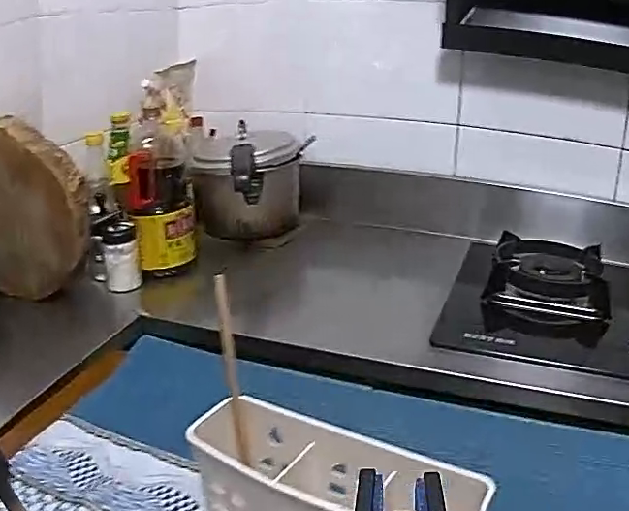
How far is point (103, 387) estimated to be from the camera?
2.231 ft

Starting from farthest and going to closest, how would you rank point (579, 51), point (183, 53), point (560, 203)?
point (183, 53) → point (560, 203) → point (579, 51)

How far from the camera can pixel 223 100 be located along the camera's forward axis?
4.370 feet

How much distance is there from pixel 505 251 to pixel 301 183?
49.4 cm

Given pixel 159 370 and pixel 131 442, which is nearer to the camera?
pixel 131 442

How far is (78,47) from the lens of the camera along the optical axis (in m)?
1.03

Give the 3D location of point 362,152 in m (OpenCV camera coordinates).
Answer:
(0.099, -0.219, 1.253)

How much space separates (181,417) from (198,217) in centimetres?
67.0

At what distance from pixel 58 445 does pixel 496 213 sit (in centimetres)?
91.2

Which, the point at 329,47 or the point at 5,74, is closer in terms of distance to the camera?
the point at 5,74

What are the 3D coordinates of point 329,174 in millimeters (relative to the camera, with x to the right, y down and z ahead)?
(29, -175, 1277)

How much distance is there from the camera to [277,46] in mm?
1242

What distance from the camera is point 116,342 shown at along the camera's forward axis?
851 millimetres

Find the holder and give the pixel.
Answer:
(297, 486)

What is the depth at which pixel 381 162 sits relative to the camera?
124.5 centimetres

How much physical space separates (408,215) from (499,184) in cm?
20.3

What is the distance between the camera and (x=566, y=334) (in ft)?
2.71

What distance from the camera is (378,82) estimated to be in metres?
1.19
